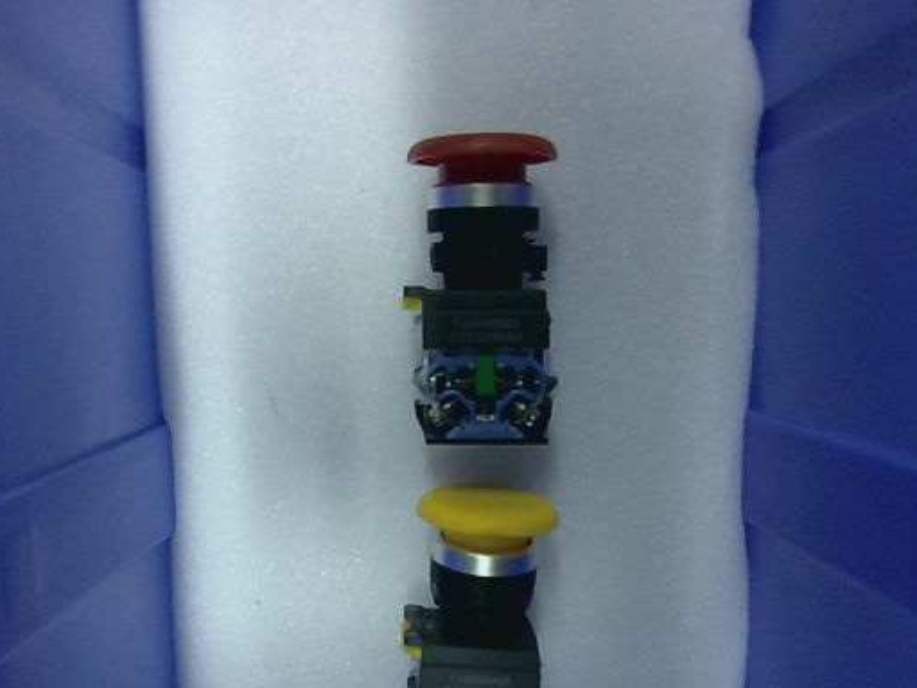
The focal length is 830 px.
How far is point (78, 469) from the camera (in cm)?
17.9
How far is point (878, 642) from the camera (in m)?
0.175
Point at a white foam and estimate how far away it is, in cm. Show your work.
Location: (288, 108)
Endpoints: (167, 406), (743, 406)
Span in pixels = 743 - 167 = 576 px
Actual span ≈ 15.9 cm
Depth = focal length × actual span / span in pixels = 830 × 15.9 / 576 = 22.9 cm
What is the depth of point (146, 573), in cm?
21.7
